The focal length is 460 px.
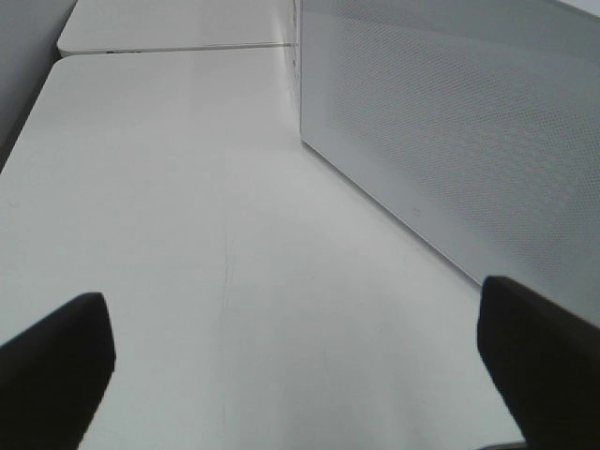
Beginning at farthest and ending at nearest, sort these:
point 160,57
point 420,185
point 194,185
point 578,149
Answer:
point 160,57
point 194,185
point 420,185
point 578,149

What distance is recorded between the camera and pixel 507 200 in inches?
13.42

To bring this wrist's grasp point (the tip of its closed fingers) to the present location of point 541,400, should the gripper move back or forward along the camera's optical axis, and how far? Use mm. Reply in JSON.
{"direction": "back", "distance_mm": 24}

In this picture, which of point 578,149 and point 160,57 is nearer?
point 578,149

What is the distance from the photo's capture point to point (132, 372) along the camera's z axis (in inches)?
14.51

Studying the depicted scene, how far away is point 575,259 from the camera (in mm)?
317

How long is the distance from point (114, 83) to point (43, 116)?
0.102 metres

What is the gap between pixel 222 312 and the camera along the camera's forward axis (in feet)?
1.320

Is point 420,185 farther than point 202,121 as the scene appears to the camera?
No

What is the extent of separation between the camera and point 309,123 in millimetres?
514

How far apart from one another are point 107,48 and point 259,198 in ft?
1.311

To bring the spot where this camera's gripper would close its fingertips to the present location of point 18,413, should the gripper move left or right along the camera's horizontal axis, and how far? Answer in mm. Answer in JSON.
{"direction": "left", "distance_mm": 49}

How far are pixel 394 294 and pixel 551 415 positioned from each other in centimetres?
32.2

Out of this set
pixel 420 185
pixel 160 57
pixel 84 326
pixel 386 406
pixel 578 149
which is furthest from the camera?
pixel 160 57

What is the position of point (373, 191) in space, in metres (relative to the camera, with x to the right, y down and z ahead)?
(0.078, -0.013, 0.479)

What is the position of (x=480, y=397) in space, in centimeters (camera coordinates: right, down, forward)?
(13.7, 14.5, 35.0)

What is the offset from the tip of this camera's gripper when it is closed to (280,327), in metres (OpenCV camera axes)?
(-0.015, 0.072, 0.271)

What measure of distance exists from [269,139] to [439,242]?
0.777 ft

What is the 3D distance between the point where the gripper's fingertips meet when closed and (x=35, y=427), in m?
0.060

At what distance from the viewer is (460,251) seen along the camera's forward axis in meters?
0.415

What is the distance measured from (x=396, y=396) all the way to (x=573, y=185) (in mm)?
195

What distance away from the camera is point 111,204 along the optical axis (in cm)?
49.0

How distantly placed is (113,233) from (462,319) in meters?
0.337

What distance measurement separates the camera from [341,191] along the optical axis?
497mm

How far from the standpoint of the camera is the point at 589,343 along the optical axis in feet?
0.278

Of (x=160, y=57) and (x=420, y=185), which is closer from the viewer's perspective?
(x=420, y=185)

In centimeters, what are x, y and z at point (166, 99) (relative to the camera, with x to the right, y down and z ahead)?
(-17.5, -13.9, 61.5)
